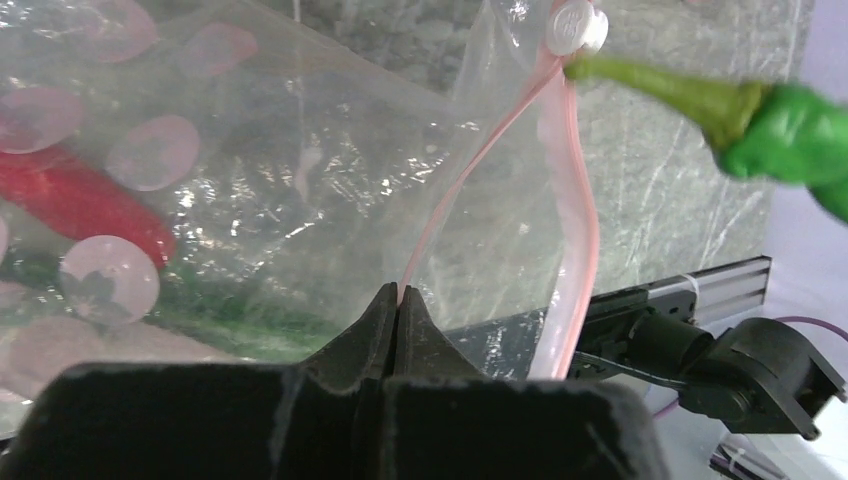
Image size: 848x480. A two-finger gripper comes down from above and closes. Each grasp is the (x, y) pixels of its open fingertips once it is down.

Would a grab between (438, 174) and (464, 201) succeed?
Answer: Yes

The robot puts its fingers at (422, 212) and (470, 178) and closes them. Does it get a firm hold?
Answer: No

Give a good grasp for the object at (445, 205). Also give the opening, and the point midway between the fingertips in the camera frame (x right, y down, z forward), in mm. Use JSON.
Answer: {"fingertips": [[440, 172], [466, 199]], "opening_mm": 30, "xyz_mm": [21, -39, 299]}

